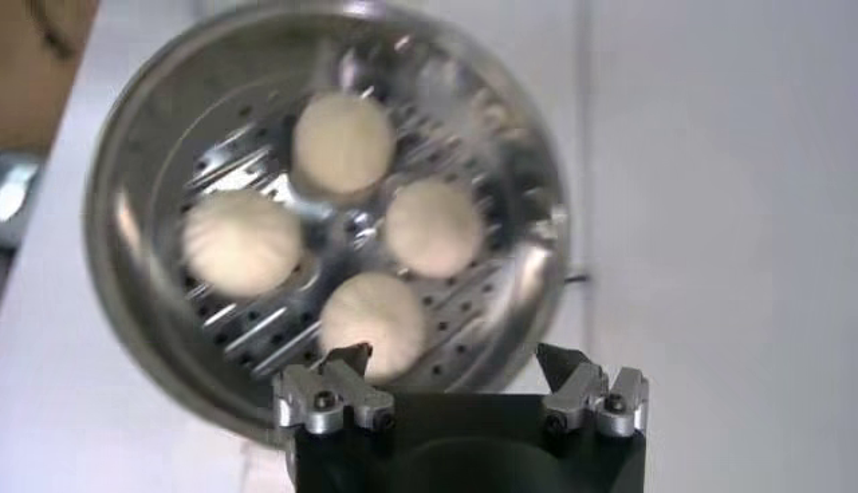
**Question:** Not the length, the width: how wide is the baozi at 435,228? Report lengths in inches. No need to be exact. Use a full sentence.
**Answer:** Measured across, the baozi at 435,228 comes to 3 inches.

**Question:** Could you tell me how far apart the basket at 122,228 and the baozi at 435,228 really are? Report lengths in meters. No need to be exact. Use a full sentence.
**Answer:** The actual distance between the basket at 122,228 and the baozi at 435,228 is close to 0.20 meters.

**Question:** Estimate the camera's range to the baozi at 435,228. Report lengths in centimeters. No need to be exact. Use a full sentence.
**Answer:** The distance from the camera to the baozi at 435,228 is 32 centimeters.

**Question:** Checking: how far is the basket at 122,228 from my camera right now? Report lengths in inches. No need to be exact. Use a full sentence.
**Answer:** The depth of the basket at 122,228 is 10 inches.

